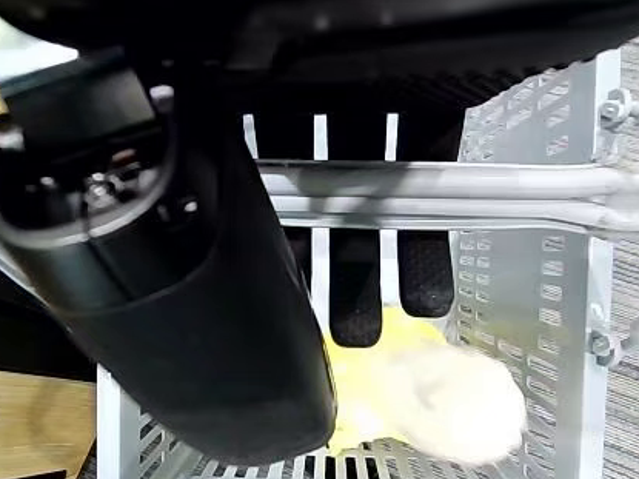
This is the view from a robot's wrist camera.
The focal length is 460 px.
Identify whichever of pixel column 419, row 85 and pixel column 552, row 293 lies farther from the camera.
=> pixel column 552, row 293
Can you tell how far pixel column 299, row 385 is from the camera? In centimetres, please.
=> approx. 7.7 cm
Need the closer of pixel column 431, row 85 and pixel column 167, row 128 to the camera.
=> pixel column 167, row 128
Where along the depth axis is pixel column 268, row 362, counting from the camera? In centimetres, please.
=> approx. 6.9 cm
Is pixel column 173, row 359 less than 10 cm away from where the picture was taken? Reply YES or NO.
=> YES
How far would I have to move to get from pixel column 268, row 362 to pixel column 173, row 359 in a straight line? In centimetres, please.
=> approx. 1.4 cm
